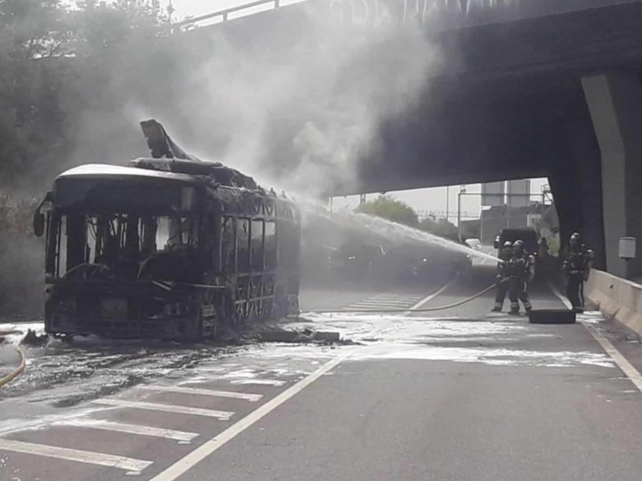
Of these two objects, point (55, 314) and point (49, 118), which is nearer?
point (55, 314)

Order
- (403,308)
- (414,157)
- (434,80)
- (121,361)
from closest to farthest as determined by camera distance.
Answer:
(121,361)
(403,308)
(434,80)
(414,157)

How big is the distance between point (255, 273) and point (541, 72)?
18.3 meters

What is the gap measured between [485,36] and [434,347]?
17.4 meters

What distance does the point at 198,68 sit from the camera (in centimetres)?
3750

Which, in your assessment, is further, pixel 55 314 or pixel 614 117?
pixel 614 117

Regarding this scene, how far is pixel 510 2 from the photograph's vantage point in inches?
1232

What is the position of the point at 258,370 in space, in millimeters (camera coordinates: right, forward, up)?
(-751, 14177, -1578)

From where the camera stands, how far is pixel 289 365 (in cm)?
1476

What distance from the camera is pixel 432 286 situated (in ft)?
139

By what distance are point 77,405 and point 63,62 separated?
86.3 ft

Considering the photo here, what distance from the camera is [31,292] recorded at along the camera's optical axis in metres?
27.0

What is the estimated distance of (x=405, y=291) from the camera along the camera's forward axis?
124 ft

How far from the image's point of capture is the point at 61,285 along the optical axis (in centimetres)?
1646

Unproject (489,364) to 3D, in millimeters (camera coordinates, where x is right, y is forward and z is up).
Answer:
(2183, 15110, -1611)

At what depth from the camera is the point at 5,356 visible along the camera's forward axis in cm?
1551

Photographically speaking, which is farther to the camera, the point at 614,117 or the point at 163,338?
the point at 614,117

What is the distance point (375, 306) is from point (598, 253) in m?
25.0

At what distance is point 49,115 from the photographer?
35870 mm

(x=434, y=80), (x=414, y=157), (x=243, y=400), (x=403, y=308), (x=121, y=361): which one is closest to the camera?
(x=243, y=400)

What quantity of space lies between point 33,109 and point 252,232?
62.8 ft

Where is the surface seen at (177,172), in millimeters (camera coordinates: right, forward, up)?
(-2115, 17291, 1011)

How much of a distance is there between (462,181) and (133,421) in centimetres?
5832
